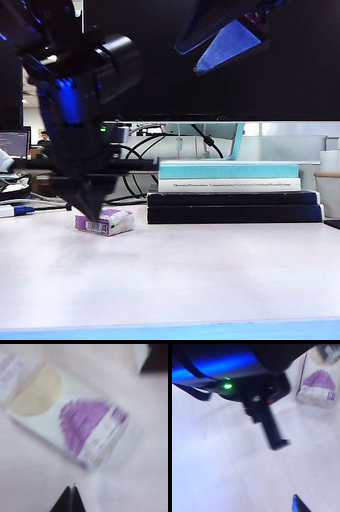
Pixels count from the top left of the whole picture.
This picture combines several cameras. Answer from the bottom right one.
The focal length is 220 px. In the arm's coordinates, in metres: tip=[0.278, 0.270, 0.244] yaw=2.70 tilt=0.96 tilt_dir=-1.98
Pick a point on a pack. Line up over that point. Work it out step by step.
Pack: at (320, 384)
Spot straight below the gripper: (249, 509)
Gap right in the picture ~ 0.094 m
Gap up in the picture ~ 0.159 m
Picture right, in the arm's axes = (cos(yaw), sin(yaw)) = (cos(2.70), sin(2.70)) = (-0.904, 0.427)
Picture up, in the arm's axes = (-sin(yaw), cos(yaw)) = (-0.427, -0.904)
Move = gap right * picture right + gap up * picture up = 0.094 * (-0.904, 0.427) + 0.159 * (-0.427, -0.904) = (-0.153, -0.104) m
Goal = tip + move = (0.278, 0.270) + (-0.153, -0.104) = (0.125, 0.166) m
Distance to move = sqrt((-0.153)**2 + (-0.104)**2) = 0.185 m
Lined up to begin with (within 0.02 m)? 0.185 >= 0.02, so no
